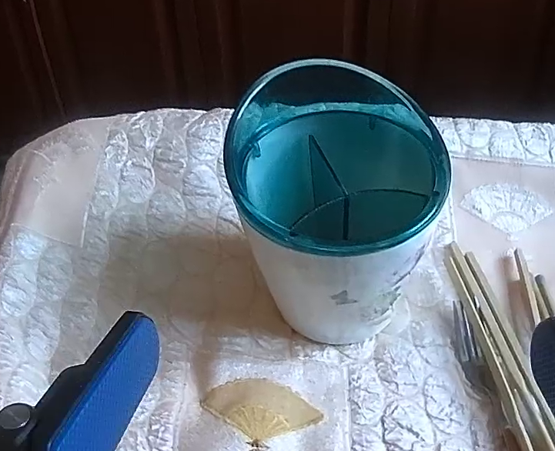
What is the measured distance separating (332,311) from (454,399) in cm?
9.7

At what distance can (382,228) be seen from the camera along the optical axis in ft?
0.835

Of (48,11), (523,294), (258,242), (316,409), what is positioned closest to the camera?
(258,242)

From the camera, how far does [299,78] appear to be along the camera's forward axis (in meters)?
0.275

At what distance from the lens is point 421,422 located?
0.850 ft

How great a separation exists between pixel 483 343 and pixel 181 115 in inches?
11.94

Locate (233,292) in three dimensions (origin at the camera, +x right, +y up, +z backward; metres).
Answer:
(-0.031, -0.047, -0.334)

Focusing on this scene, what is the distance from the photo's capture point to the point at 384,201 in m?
0.256

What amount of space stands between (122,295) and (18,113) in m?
1.065

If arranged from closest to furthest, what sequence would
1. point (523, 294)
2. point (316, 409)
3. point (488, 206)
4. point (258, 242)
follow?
point (258, 242) < point (316, 409) < point (523, 294) < point (488, 206)

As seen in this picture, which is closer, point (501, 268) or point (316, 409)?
point (316, 409)

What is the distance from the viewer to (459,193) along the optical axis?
0.360 m

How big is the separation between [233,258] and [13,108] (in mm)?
1097

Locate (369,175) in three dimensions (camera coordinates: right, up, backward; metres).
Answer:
(0.058, 0.031, -0.292)

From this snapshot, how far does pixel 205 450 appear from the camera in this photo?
25.6cm

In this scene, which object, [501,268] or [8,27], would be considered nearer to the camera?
[501,268]

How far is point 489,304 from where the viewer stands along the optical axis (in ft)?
1.011

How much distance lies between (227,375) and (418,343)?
0.414ft

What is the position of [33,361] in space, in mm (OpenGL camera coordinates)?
(-176, -97, -297)

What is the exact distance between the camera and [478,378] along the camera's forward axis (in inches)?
10.79

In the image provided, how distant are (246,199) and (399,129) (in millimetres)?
105

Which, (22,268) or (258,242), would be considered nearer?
(258,242)

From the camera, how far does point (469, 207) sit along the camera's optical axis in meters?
0.356
